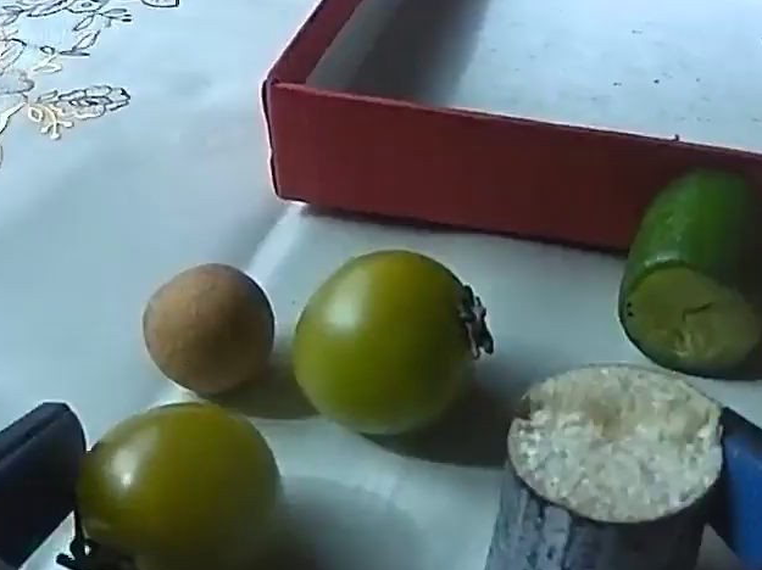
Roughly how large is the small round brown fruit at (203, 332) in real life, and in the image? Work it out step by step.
True size ≈ 2.7 cm
Edges: (152, 359), (268, 300)
Size in the image = √((268 - 152)² + (359 - 300)²) = 130 px
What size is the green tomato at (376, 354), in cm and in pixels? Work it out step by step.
True size ≈ 3.6 cm
Edges: (322, 413), (451, 274)
Size in the image = √((451 - 322)² + (413 - 274)²) = 190 px
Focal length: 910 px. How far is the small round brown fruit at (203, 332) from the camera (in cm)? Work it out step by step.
Distance = focal length · true size / size in the image = 910 · 2.7 / 130 = 18.9 cm
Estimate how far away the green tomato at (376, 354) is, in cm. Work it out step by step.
Distance = focal length · true size / size in the image = 910 · 3.6 / 190 = 17.2 cm
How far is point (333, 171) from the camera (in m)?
0.222
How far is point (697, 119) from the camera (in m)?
0.279
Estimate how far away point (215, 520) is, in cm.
13.2
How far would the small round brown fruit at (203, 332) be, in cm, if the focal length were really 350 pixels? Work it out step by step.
Distance = focal length · true size / size in the image = 350 · 2.7 / 130 = 7.3 cm
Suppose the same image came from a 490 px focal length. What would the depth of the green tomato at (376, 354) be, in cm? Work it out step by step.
Distance = focal length · true size / size in the image = 490 · 3.6 / 190 = 9.3 cm
